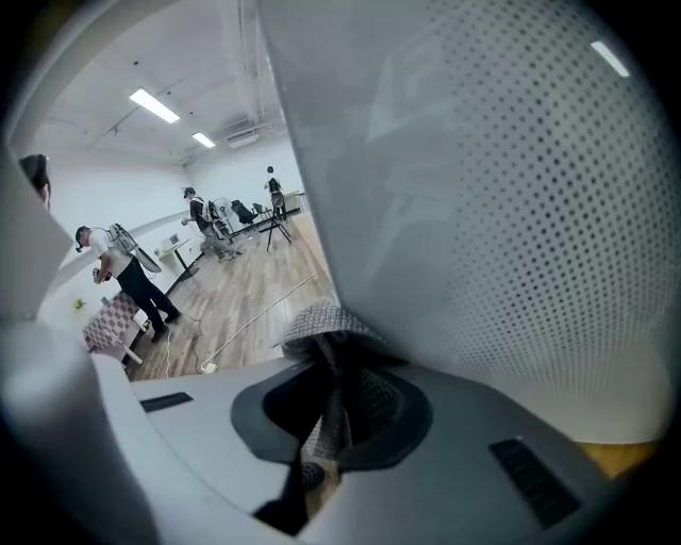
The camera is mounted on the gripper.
What's the camera depth reading for the spot at (219,331)?
a) 2.60 m
b) 1.32 m
c) 0.67 m
Answer: b
9 m: is the spot at (198,184) farther than that from the camera?
a) Yes
b) No
Answer: b
What is the direct line distance between the spot at (239,135) and the spot at (219,331)?
a) 12.33 m
b) 5.63 m
c) 59.09 m
d) 26.99 m
Answer: b
The spot at (239,135) nearer to the lens than the spot at (220,341)?
a) Yes
b) No
Answer: b
Quick sanity check: the spot at (230,178) more than 8.4 m out from the camera?
a) Yes
b) No
Answer: b
